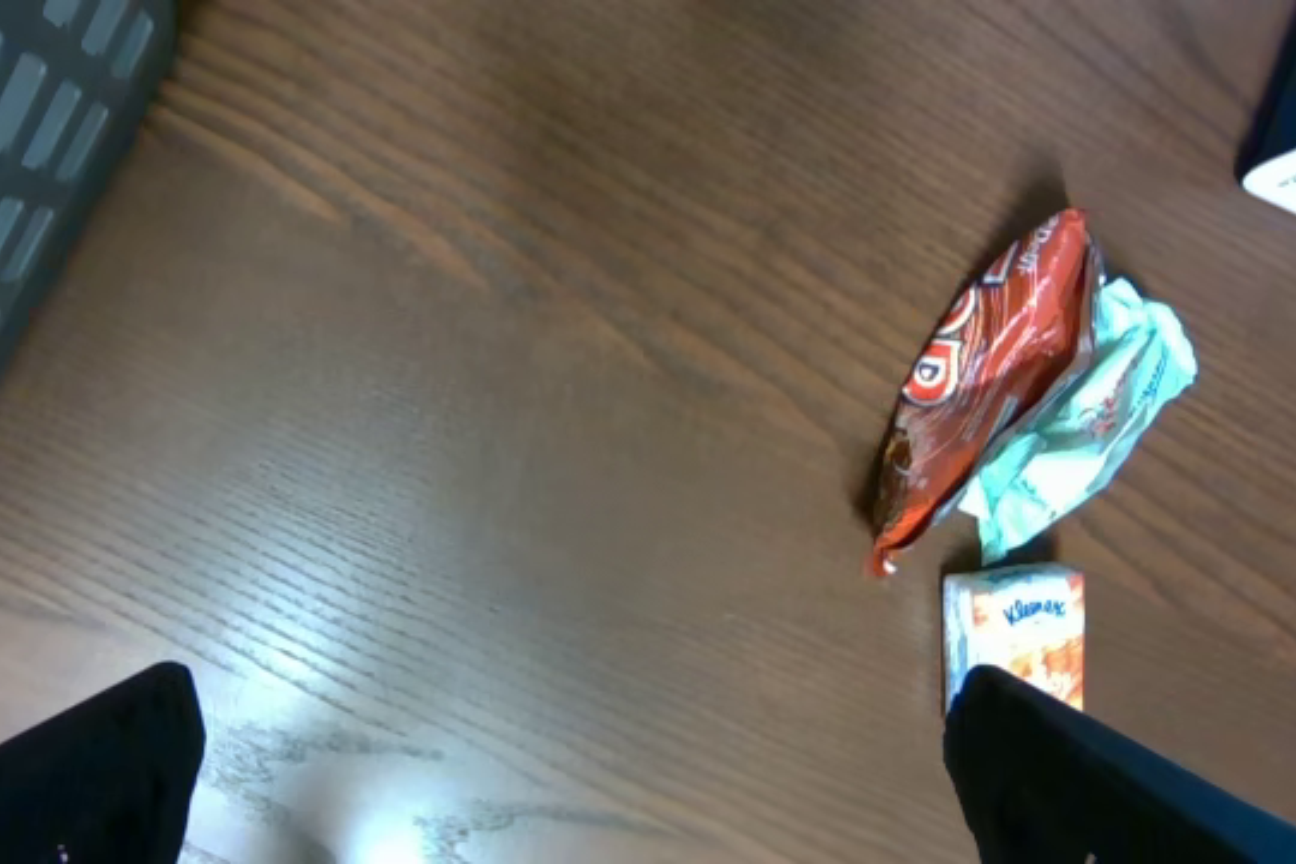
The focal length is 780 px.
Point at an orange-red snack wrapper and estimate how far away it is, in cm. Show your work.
Pixel: (1011, 344)
Opposite edges: (929, 345), (1011, 423)
Apparent size = √((1011 - 929)² + (423 - 345)²) = 113 px
True size ≈ 4.6 cm
Depth = focal length × true size / apparent size = 780 × 4.6 / 113 = 31.8 cm
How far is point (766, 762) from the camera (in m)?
0.343
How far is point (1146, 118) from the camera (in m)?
0.338
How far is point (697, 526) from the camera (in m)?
0.330
